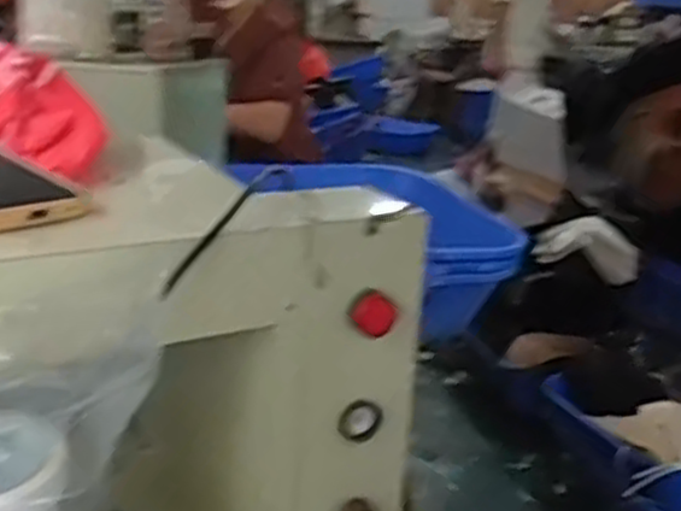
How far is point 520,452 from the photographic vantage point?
2192 millimetres

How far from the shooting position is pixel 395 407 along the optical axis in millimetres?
608

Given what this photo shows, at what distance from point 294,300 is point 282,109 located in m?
1.443

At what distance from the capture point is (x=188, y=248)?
18.88 inches

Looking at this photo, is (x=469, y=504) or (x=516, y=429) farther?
(x=516, y=429)

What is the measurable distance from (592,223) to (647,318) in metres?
0.284

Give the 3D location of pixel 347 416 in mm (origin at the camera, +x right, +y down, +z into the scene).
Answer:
(5, 104, 584)

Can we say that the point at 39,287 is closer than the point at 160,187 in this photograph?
Yes

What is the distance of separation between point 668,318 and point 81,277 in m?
2.139

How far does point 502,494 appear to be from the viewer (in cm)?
205.5

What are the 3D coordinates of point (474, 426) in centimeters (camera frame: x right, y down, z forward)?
(34.2, 43.6, 231.3)

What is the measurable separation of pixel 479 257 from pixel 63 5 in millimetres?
753

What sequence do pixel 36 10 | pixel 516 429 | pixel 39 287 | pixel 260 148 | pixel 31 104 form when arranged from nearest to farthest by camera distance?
pixel 39 287 → pixel 31 104 → pixel 36 10 → pixel 260 148 → pixel 516 429

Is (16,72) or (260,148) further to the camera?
(260,148)

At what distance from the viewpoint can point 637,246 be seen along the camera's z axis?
2417mm

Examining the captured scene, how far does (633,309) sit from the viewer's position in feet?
7.738

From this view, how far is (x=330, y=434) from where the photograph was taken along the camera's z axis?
578 mm

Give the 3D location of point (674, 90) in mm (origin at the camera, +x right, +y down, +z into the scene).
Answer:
(831, -410, 2255)

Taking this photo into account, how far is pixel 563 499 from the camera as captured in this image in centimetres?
201.7

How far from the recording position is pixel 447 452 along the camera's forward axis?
2.241 metres

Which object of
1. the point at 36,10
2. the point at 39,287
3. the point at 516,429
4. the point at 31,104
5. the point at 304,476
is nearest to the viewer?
the point at 39,287

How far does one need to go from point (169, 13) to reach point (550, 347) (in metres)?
1.410

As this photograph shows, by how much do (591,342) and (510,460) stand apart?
0.392 metres
